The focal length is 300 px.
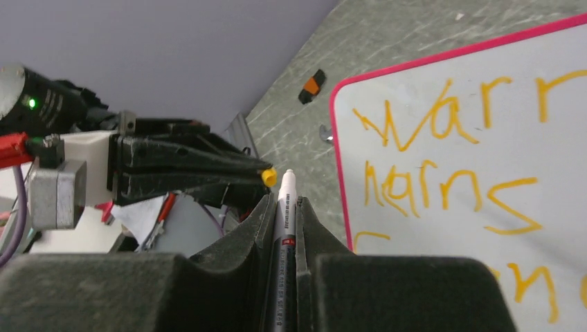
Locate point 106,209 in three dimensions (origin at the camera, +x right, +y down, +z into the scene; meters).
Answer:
(-0.871, 0.206, 1.351)

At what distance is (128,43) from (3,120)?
49.5 cm

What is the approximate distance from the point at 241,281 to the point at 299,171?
1.732ft

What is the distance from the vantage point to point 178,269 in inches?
1.27

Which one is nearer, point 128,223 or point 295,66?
point 295,66

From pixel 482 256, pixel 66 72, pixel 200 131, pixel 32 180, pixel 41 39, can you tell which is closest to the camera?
pixel 32 180

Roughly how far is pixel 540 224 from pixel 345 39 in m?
0.519

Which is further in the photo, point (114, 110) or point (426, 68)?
point (114, 110)

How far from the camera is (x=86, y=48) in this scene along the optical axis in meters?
0.623

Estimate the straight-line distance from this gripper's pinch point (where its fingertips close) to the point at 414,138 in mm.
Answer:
149

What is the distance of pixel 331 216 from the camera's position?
475 mm

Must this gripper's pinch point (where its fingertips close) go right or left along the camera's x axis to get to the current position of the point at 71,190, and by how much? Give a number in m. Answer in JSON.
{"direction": "left", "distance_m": 0.144}

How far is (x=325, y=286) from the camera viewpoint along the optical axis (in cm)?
3.1

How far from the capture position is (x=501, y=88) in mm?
200

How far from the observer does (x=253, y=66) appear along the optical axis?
2.506 ft

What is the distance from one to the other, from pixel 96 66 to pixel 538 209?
0.793 m

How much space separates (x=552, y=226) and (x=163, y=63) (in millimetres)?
744

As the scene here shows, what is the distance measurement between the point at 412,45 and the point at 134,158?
44.1 cm

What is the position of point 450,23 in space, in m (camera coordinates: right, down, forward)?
(0.227, -0.212, 0.446)

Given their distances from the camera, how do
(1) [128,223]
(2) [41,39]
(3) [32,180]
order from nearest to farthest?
1. (3) [32,180]
2. (2) [41,39]
3. (1) [128,223]

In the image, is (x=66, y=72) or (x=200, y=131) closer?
(x=200, y=131)

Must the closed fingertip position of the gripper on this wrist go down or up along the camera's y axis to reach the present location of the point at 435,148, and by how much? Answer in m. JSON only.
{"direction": "up", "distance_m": 0.032}

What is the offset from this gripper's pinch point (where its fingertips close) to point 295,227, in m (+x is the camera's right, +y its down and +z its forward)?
(0.004, 0.003, -0.044)

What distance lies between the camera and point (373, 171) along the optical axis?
28.5cm

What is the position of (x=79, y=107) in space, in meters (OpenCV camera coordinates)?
(-0.199, -0.052, 0.270)

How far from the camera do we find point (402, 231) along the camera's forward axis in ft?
0.902

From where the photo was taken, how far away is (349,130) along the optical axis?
0.969ft
